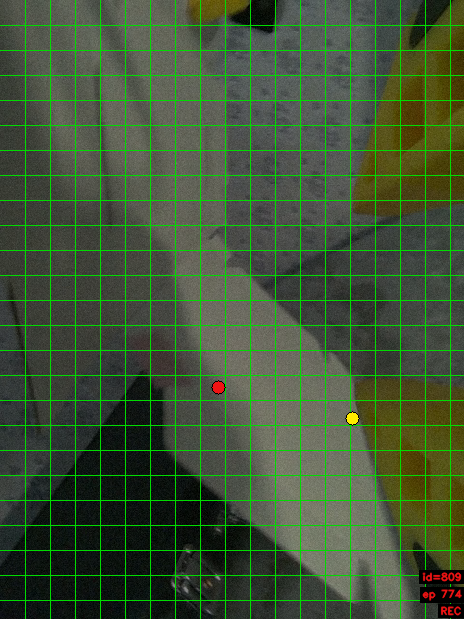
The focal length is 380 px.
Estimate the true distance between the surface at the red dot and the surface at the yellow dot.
0.151 m

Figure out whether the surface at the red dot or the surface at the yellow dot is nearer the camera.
The surface at the red dot

